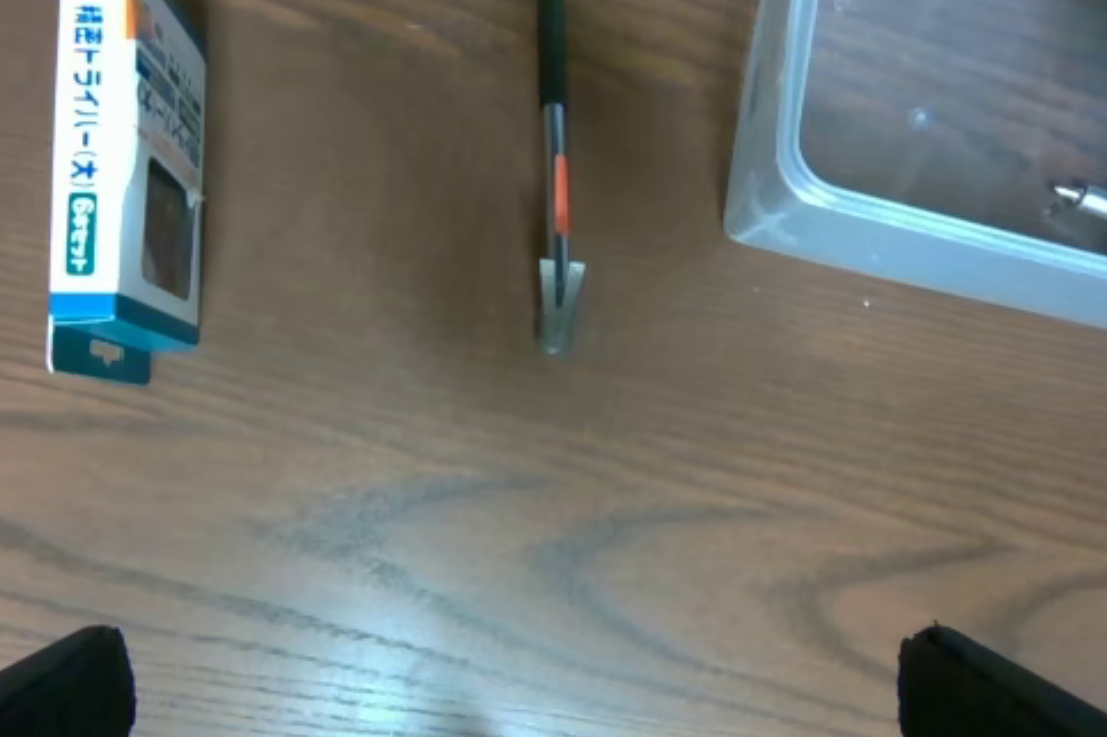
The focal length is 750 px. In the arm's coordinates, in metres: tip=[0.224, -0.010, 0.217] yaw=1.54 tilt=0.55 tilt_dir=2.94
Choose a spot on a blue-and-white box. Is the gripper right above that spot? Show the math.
Blue-and-white box: at (134, 53)
Spot straight below the gripper: (487, 519)
Error right in the image ≈ -0.124 m
Error up in the image ≈ 0.160 m
Image right, in the arm's axes = (cos(yaw), sin(yaw)) = (cos(1.54), sin(1.54)) = (0.031, 1.000)
Image up, in the arm's axes = (-sin(yaw), cos(yaw)) = (-1.000, 0.031)
Move = error right * image right + error up * image up = -0.124 * (0.031, 1.000) + 0.160 * (-1.000, 0.031) = (-0.164, -0.119) m
New position = tip + move = (0.224, -0.010) + (-0.164, -0.119) = (0.060, -0.129) m
Distance to move = sqrt((-0.164)^2 + (-0.119)^2) = 0.203 m
Lined up (within 0.02 m)? 0.203 >= 0.02, so no
